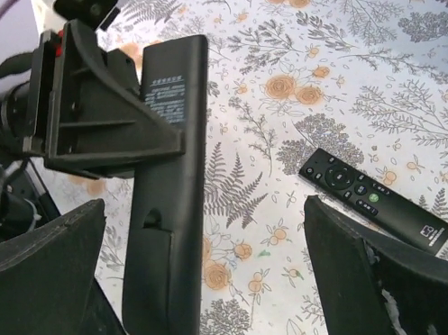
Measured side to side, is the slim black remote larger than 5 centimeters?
No.
